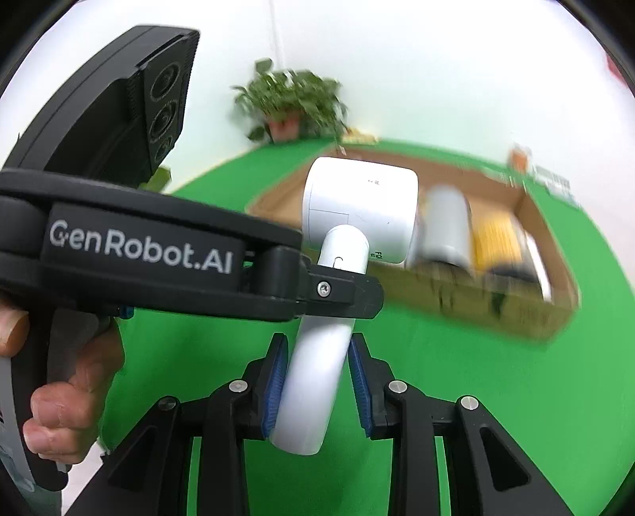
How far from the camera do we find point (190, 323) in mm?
269

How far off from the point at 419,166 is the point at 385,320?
0.342m

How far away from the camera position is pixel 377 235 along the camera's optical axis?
0.120 metres

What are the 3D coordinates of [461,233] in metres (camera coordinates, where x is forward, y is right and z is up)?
(0.222, 0.149, 0.044)

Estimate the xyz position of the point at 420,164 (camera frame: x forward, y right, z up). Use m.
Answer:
(0.419, 0.202, 0.221)

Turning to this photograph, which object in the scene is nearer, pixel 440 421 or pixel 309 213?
pixel 440 421

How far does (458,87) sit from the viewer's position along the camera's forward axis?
57.3 centimetres

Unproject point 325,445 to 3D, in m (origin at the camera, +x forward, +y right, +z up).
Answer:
(0.166, 0.005, -0.140)

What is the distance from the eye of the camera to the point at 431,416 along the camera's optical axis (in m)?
0.066

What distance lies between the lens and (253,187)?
55.7 cm

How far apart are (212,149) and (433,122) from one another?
0.837 metres

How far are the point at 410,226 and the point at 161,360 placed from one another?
286 millimetres

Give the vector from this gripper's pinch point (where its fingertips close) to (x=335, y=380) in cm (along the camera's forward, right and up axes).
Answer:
(-2.9, 0.6, -0.9)

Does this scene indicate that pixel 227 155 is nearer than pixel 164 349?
No

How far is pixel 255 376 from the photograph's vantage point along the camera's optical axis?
0.285ft

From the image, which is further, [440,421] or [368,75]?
[368,75]

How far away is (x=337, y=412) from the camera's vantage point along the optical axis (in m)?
0.187

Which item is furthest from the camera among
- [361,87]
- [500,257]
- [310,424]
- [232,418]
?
[361,87]

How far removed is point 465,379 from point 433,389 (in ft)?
0.120

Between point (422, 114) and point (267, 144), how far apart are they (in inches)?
26.11

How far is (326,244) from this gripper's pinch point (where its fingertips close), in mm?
53

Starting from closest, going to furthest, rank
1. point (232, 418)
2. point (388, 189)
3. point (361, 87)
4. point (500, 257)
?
point (232, 418) → point (388, 189) → point (500, 257) → point (361, 87)

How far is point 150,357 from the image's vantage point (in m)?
0.234

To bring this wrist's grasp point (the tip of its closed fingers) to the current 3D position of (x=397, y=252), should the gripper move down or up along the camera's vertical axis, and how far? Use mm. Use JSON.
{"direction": "up", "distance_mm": 49}

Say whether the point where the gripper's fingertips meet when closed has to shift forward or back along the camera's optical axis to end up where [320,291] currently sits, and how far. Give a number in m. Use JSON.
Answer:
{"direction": "back", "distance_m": 0.046}

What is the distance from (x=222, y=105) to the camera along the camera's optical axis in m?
0.690

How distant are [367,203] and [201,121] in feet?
2.791
